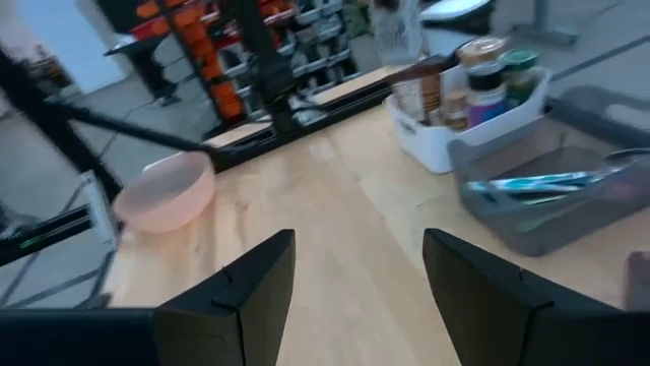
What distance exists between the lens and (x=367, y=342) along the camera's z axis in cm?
31.2

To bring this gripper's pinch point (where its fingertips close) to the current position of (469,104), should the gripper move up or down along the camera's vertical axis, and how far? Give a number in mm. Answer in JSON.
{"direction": "up", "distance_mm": 130}

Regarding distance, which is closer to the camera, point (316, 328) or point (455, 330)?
point (455, 330)

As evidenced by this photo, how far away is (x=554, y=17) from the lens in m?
2.824

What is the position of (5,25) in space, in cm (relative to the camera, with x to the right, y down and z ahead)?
(-386.9, -192.5, 393.3)

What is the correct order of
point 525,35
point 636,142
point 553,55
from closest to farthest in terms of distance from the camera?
point 636,142 < point 553,55 < point 525,35

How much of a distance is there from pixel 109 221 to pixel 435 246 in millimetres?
644

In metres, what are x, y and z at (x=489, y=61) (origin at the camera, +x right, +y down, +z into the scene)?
(0.232, -0.177, 0.463)

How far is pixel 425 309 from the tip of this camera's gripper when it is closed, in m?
0.249

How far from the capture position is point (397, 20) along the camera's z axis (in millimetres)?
397

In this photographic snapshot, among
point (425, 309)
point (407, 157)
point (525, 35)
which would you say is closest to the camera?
point (425, 309)

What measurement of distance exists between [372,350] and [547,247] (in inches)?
7.88

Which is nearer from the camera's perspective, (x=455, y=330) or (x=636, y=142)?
(x=455, y=330)

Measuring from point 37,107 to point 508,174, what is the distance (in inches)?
27.90

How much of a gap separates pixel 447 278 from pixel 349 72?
2433 mm

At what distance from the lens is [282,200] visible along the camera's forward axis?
528 millimetres

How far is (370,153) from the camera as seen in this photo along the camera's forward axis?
560 millimetres

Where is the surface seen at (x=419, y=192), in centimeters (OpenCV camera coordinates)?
(12.8, 1.0, 44.8)

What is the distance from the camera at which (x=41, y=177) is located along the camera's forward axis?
338.8 centimetres

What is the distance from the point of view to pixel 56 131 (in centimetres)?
54.1

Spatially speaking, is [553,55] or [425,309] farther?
[553,55]

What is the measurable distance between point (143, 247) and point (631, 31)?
327.1 centimetres

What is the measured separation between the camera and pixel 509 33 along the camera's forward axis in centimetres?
293.2

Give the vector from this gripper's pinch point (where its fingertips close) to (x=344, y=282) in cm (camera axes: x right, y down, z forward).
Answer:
(1.1, 9.1, 26.4)

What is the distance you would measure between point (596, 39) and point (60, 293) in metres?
4.024

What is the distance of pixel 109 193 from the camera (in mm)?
612

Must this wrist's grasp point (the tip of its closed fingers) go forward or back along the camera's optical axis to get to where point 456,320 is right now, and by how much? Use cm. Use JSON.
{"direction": "back", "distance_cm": 2.5}
